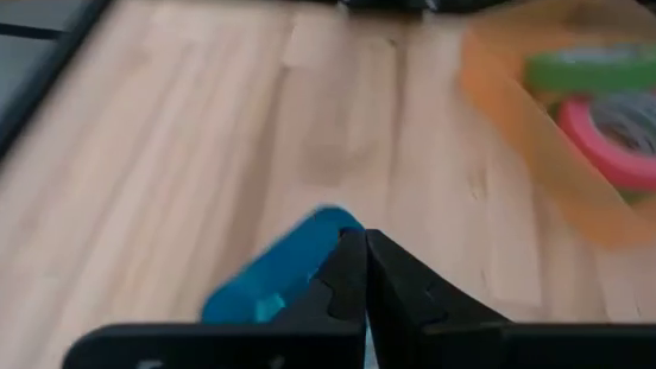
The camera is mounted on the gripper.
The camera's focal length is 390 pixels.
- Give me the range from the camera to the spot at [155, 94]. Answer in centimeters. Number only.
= 43.1
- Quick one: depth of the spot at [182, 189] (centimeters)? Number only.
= 37.0
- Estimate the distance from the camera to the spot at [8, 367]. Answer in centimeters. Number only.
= 29.5
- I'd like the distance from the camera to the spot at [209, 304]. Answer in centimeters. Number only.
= 25.2
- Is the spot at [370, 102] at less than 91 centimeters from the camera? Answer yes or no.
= yes
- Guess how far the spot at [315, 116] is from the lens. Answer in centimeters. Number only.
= 41.0
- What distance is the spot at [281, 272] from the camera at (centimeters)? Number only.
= 29.7
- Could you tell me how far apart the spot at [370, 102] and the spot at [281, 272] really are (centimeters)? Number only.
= 21.5
